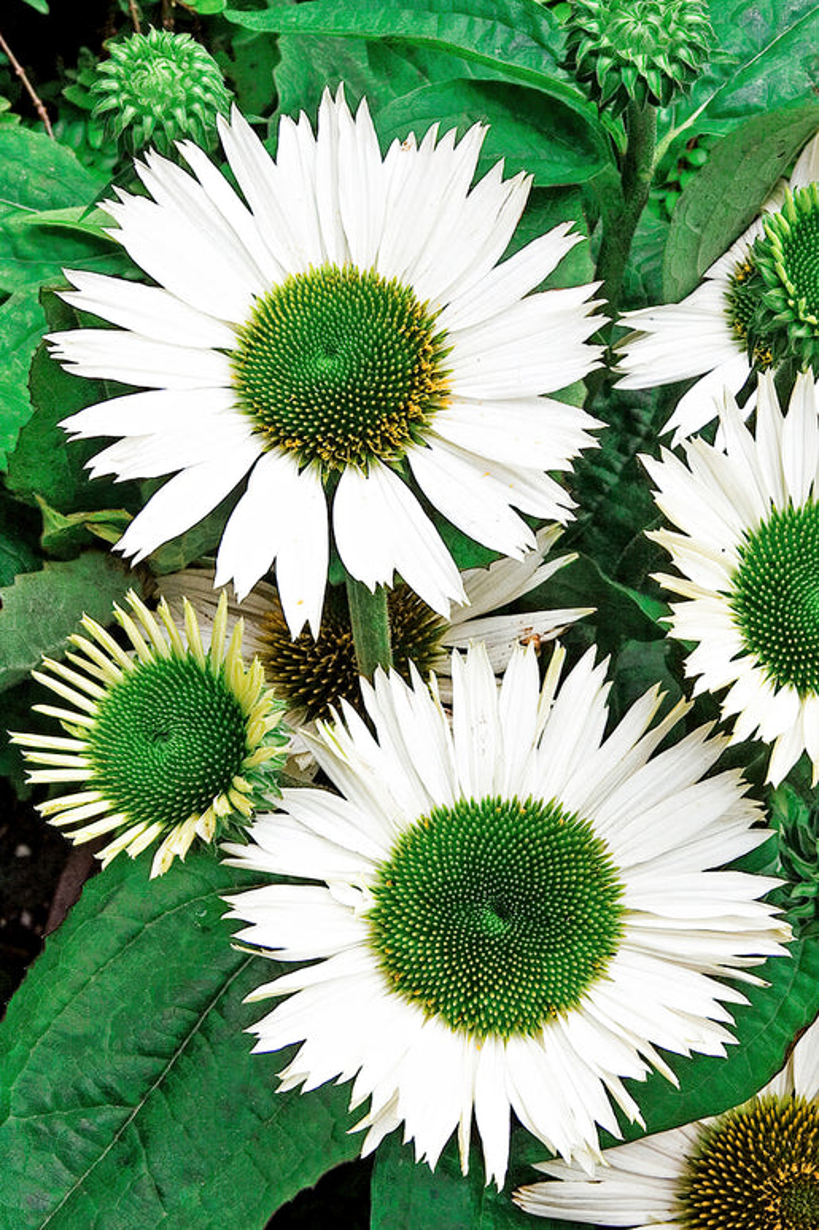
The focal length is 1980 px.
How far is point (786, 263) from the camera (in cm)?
30.8
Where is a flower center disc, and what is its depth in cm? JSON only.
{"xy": [495, 914], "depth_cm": 30.4}
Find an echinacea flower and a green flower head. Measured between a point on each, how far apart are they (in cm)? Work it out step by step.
Echinacea flower: at (504, 906), depth ≈ 30.4 cm
Green flower head: at (158, 735), depth ≈ 29.3 cm
Gap in the image plane ≈ 5.8 cm
Depth gap = 30.4 - 29.3 = 1.1 cm
Straight-line distance = √(gap in the image plane² + depth gap²) = √(5.8² + 1.1²) = 5.9 cm
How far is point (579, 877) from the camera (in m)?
0.303
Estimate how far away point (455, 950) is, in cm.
30.1
